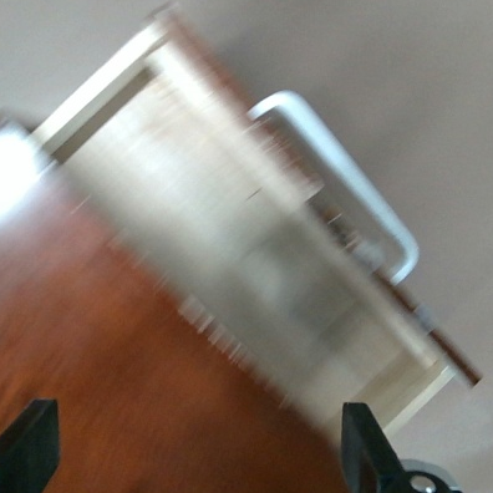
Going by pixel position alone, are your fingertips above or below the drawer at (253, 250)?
below

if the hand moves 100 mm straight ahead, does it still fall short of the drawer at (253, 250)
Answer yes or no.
yes

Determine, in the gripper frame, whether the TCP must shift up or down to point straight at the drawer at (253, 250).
up

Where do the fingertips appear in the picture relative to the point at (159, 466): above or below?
above

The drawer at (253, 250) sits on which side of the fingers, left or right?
right

